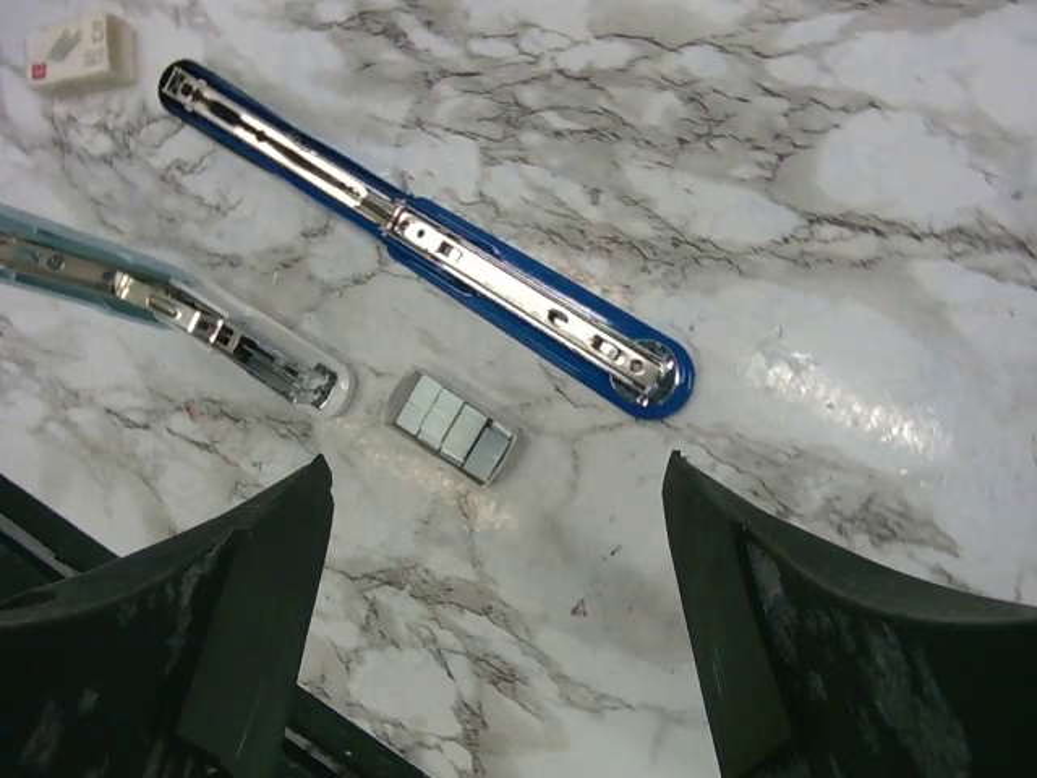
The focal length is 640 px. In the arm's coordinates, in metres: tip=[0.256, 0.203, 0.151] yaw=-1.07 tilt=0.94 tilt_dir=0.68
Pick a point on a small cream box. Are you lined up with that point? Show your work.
Small cream box: at (88, 52)
Going straight down, the gripper lands at: (582, 451)
Error right in the image ≈ -0.250 m
Error up in the image ≈ 0.205 m
Image right, in the arm's axes = (cos(yaw), sin(yaw)) = (cos(-1.07), sin(-1.07)) = (0.480, -0.877)
Image up, in the arm's axes = (-sin(yaw), cos(yaw)) = (0.877, 0.480)
Move = error right × image right + error up × image up = -0.250 × (0.480, -0.877) + 0.205 × (0.877, 0.480) = (0.060, 0.318) m
Target = tip + move = (0.256, 0.203) + (0.060, 0.318) = (0.316, 0.521) m
Length of the move = √(0.060² + 0.318²) = 0.324 m
Lined up (within 0.02 m)? 0.324 ≥ 0.02, so no
